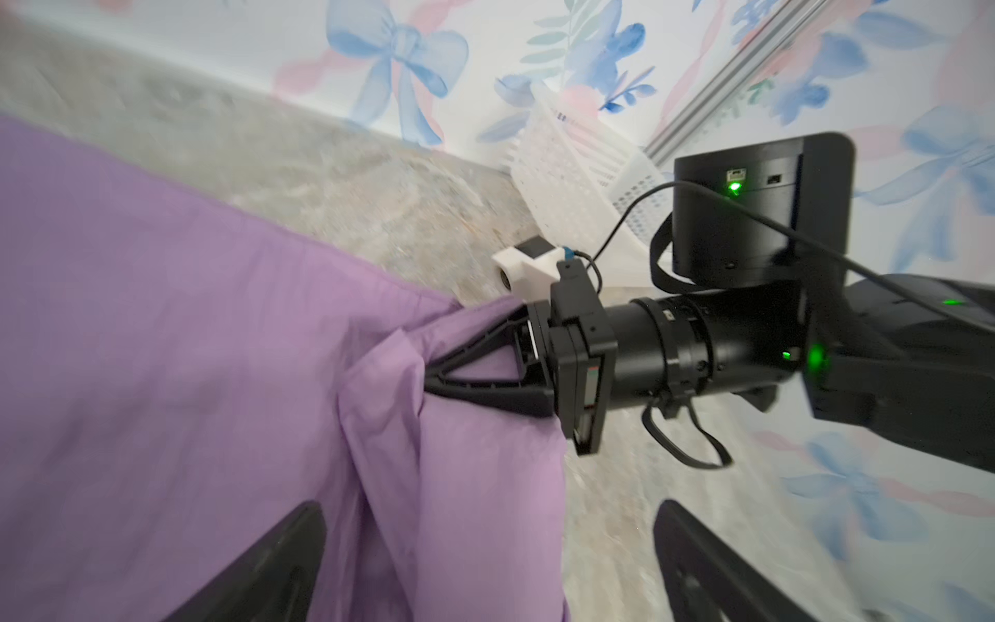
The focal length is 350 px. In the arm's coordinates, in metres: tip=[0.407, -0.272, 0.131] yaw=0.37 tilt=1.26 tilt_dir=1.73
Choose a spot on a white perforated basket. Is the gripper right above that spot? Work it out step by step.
White perforated basket: pixel (565, 162)
Where the gripper would land: (363, 570)
Gap right in the picture: about 0.119 m
Gap up in the picture: about 0.368 m
Picture right, in the arm's axes = (cos(yaw), sin(yaw)) = (cos(0.37), sin(0.37)) = (0.932, 0.362)
Picture up, in the arm's axes = (-sin(yaw), cos(yaw)) = (-0.362, 0.932)
Move = gap right * picture right + gap up * picture up = 0.119 * (0.932, 0.362) + 0.368 * (-0.362, 0.932) = (-0.022, 0.386) m
New position = tip + move = (0.407, -0.272) + (-0.022, 0.386) = (0.385, 0.114) m
Length of the move = sqrt((-0.022)^2 + 0.386^2) = 0.387 m
Lined up (within 0.02 m)? 0.387 >= 0.02, so no
